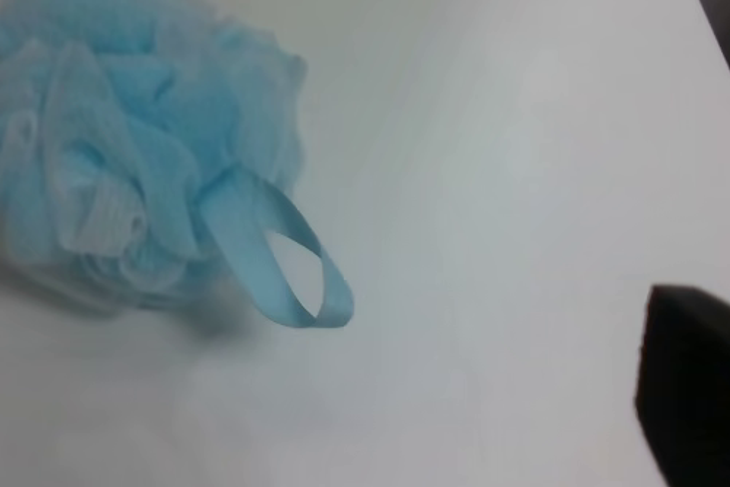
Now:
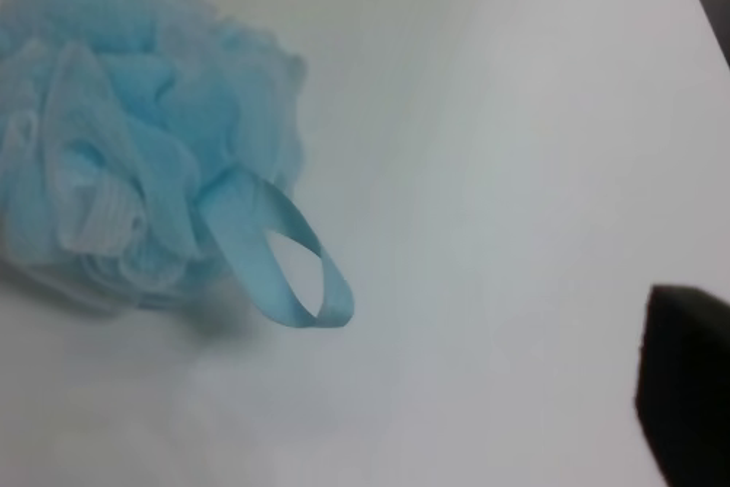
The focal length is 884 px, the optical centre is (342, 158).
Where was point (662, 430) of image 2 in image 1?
on the gripper
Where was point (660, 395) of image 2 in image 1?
on the gripper
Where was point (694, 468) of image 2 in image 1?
on the gripper
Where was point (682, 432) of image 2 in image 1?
on the gripper
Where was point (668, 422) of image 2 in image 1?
on the gripper
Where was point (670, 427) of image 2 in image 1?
on the gripper
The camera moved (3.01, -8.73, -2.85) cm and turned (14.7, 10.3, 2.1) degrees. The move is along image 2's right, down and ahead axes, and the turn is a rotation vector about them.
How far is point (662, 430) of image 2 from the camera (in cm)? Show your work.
In image 1: it moves with the camera, so can't triangulate
Estimated depth ≈ 11.0 cm
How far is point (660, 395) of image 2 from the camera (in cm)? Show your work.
In image 1: it moves with the camera, so can't triangulate
Estimated depth ≈ 11.0 cm
